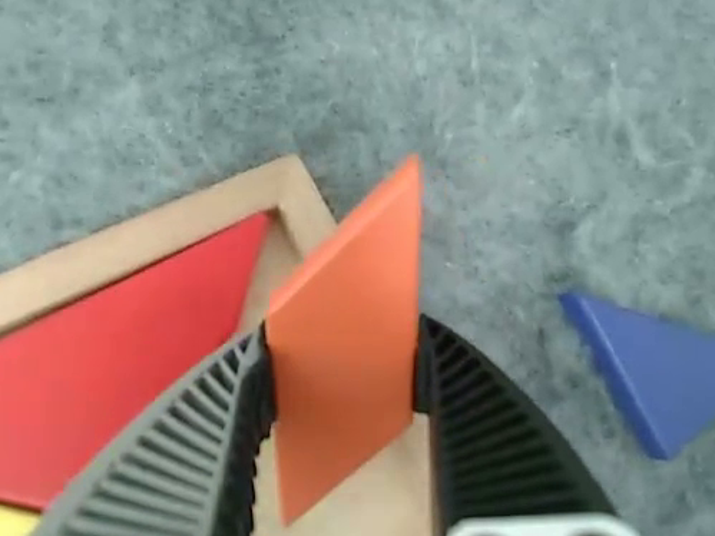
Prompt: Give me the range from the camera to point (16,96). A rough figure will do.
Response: Somewhere near 14 cm.

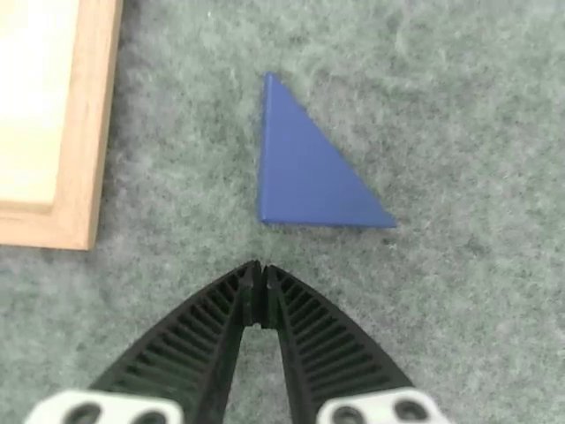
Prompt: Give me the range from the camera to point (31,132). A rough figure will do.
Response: Somewhere near 12 cm.

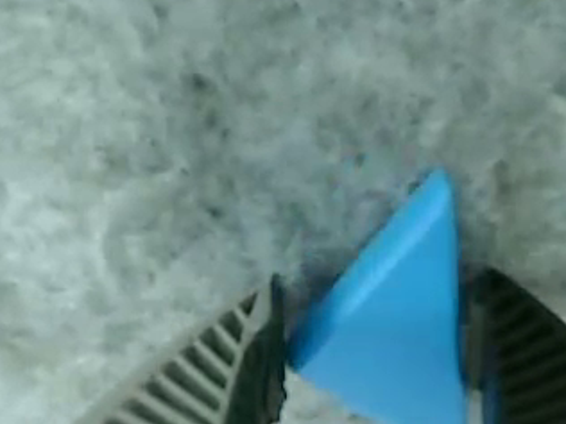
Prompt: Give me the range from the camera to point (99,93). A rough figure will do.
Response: Somewhere near 11 cm.

